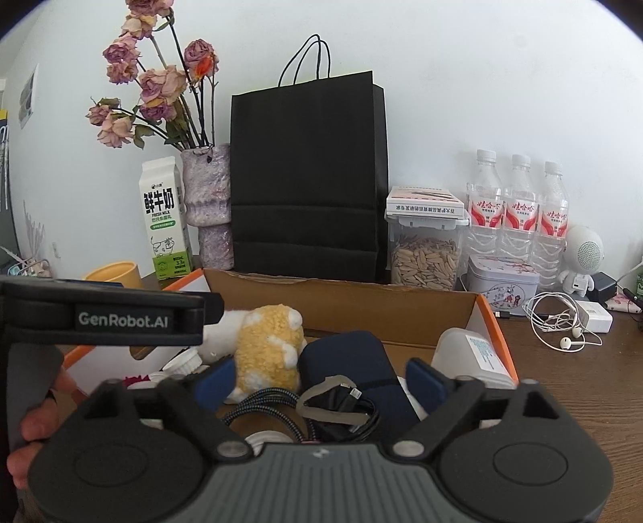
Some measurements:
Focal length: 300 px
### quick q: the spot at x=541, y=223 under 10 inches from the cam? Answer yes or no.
no

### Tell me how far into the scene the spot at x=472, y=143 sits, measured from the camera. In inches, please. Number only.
16.1

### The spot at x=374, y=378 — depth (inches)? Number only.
8.4

